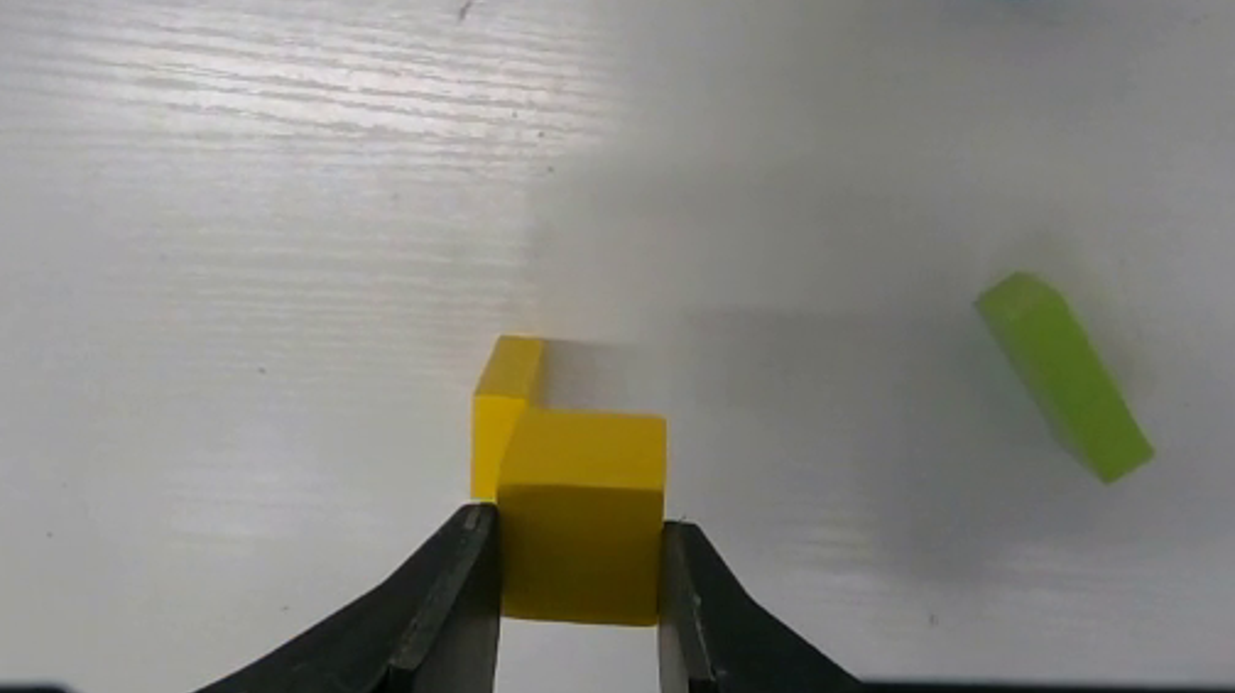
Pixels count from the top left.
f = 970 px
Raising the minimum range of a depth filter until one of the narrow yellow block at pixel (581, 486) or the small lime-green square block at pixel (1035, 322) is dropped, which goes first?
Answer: the narrow yellow block
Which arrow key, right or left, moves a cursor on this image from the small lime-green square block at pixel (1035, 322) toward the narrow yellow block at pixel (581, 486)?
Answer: left
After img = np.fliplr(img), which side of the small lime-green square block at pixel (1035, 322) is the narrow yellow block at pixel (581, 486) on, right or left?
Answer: right
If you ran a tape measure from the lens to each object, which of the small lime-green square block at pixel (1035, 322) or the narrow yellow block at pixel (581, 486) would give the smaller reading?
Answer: the narrow yellow block
